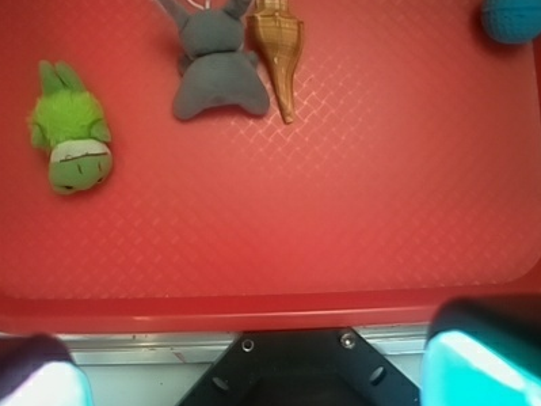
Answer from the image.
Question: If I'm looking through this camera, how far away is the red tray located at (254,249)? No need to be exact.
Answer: Estimated at 282 mm.

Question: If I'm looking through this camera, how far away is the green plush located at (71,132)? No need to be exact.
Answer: Estimated at 250 mm.

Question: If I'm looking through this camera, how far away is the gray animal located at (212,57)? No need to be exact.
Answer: Estimated at 252 mm.

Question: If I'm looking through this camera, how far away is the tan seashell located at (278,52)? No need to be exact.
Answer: Estimated at 266 mm.

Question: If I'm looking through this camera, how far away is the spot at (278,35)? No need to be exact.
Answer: Estimated at 261 mm.

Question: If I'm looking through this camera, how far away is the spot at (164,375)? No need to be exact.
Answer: Estimated at 279 mm.

